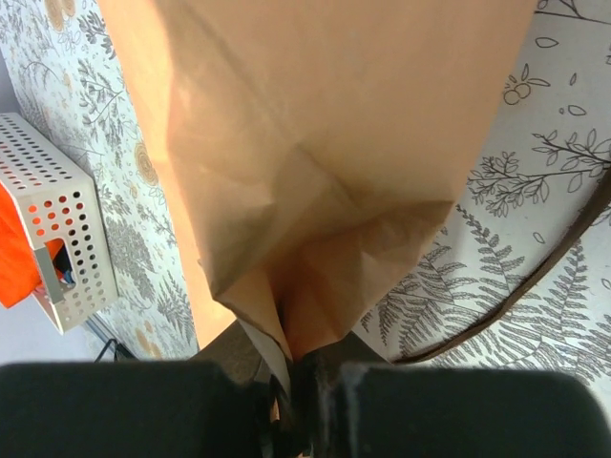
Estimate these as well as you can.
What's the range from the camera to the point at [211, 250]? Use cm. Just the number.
9.0
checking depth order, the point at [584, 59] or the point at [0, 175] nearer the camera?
point at [584, 59]
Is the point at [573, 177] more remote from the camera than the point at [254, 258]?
yes
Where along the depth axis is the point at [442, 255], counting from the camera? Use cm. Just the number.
18.5
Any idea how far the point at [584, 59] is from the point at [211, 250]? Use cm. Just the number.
12.5
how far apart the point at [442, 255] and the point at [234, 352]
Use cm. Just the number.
13.0
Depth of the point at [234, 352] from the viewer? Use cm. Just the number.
7.9
